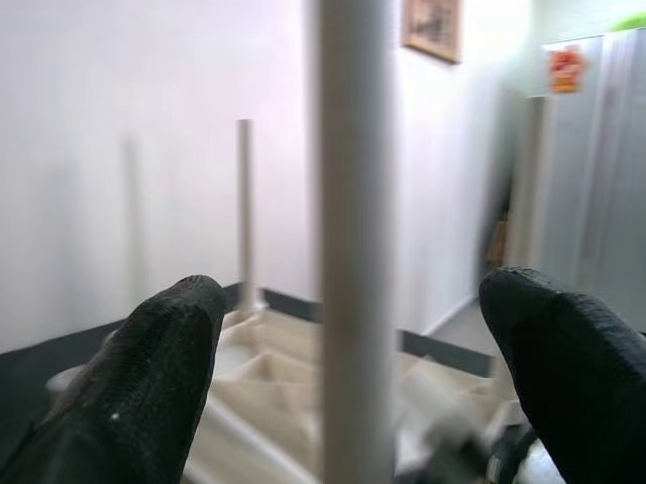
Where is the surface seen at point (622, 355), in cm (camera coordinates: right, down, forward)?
(4.5, 1.7, 6.2)

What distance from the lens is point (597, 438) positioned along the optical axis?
6.5 cm

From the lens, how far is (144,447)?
59mm

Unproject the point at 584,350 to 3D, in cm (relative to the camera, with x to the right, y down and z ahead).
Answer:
(4.2, 1.8, 6.7)

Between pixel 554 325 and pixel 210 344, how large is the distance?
0.218 ft

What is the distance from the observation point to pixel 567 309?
0.072 meters

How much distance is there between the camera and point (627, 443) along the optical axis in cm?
6.2

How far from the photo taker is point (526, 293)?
83mm

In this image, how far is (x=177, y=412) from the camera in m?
0.067

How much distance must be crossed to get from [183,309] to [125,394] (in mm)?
20

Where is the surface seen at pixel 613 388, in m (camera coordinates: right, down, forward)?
(0.043, 0.022, 0.062)

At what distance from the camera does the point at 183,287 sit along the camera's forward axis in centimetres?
8.6

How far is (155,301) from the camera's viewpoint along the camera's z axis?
3.03 inches

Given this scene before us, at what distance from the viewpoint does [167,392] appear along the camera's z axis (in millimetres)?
65

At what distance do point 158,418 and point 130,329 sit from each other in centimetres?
1.6

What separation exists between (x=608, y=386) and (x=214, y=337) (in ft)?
0.237
